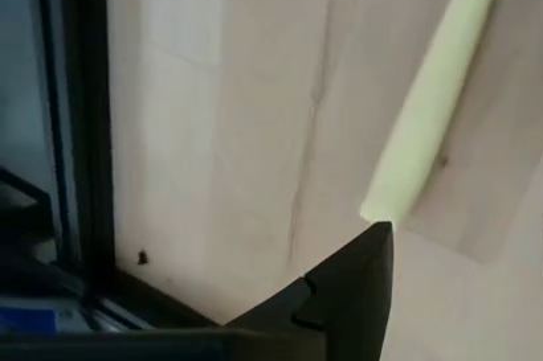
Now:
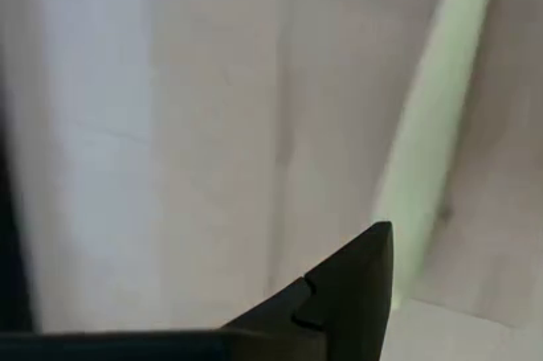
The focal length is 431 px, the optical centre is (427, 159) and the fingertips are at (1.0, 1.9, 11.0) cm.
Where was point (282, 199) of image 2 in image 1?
[313, 130]
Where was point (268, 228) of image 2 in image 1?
[299, 153]
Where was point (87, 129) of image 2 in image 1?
[167, 53]
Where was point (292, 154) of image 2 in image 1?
[324, 94]
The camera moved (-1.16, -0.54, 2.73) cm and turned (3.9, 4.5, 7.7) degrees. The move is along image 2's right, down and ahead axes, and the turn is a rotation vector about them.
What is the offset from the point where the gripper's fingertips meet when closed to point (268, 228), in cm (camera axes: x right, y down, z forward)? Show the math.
Match in image 1: (299, 153)
Lens distortion: small
Without the rotation = (299, 153) rotated by (-3.9, -4.5, -7.7) degrees = (263, 203)
Parallax in y = 203 − 228 = -25 px
Pixels from centre = 203 − 159 = 44 px
Depth = (focal length × move down − pixels from centre × move ahead) / parallax = (431 × (-0.54) − 44 × 2.73) / (-25) = (-232.74 − 120.12) / (-25) = -352.86 / (-25) = 14.1 cm
Right of the camera = (x − centre x) × depth / focal length = (268 − 427) × 14.1 / 431 = -5.2 cm
Down from the camera = (y − centre y) × depth / focal length = (228 − 159) × 14.1 / 431 = 2.3 cm
From the fingertips = (right, down, depth) − fingertips = (-5.2, 2.3, 14.1) − (1.0, 1.9, 11.0) = (-6.2, 0.4, 3.1) cm
Would the fingertips close on that exact spot? no
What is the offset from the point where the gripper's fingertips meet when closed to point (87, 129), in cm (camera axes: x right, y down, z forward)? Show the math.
Match in image 1: (167, 53)
Lens distortion: small
Without the rotation = (167, 53) rotated by (-3.9, -4.5, -7.7) degrees = (111, 118)
Parallax in x = 111 − 87 = 24 px
Pixels from centre = 111 − 427 = -316 px
Depth = (focal length × move right − pixels from centre × move ahead) / parallax = (431 × (-1.16) − (-316) × 2.73) / 24 = (-499.96 − (-862.68)) / 24 = 362.72 / 24 = 15.1 cm
Right of the camera ≈ -12.1 cm
Down from the camera ≈ -1.0 cm
From the fingertips = (right, down, depth) − fingertips = (-12.1, -1.0, 15.1) − (1.0, 1.9, 11.0) = (-13.1, -2.9, 4.1) cm
Would the fingertips close on that exact spot? no
